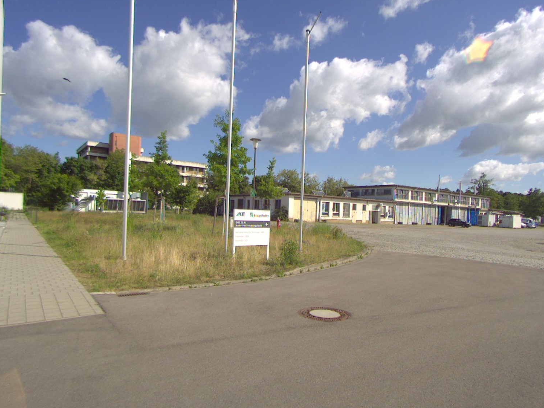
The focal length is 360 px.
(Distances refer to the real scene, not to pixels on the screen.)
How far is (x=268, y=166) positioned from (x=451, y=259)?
18255mm

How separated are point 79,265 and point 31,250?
3303 millimetres

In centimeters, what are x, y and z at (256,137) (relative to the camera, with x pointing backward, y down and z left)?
(-2053, -367, 92)

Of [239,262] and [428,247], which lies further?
[428,247]

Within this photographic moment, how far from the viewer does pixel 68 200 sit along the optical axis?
5172cm

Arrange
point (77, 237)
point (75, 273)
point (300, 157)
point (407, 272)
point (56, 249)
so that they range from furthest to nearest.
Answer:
point (300, 157), point (77, 237), point (56, 249), point (407, 272), point (75, 273)

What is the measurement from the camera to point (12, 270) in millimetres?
7307

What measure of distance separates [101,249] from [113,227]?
15.3 feet

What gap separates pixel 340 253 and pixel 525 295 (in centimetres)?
612

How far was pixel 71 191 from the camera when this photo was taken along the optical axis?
48.9 metres

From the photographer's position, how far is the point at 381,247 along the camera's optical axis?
654 inches

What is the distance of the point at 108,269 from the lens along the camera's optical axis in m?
7.82

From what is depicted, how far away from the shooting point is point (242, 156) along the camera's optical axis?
1719 cm

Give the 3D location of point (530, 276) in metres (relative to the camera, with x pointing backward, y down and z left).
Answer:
(-9.23, 1.78, -6.64)

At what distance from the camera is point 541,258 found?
542 inches

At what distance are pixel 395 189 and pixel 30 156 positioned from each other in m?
74.8

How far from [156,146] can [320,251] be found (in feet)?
52.1

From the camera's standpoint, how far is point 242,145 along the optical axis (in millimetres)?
17102

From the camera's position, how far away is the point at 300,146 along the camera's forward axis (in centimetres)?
1362

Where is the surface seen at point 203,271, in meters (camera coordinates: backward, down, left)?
(-8.15, 1.49, 1.58)

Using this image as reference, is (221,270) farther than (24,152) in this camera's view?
No

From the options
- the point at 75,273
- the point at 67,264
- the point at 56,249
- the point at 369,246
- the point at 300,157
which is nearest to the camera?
the point at 75,273

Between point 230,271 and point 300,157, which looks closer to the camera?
point 230,271
